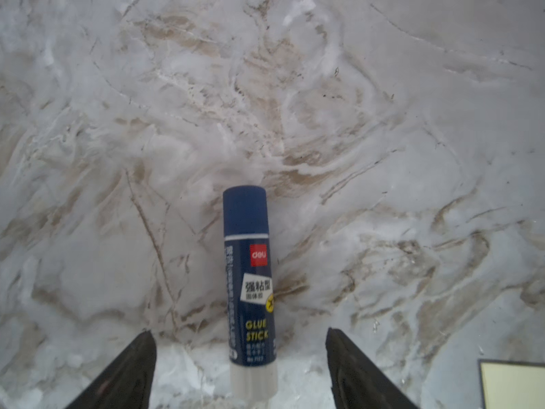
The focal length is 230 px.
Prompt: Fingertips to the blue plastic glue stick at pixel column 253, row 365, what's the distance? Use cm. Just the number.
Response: 2.3

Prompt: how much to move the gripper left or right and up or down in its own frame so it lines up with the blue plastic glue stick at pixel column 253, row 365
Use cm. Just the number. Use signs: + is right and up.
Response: (0.7, -2.1)

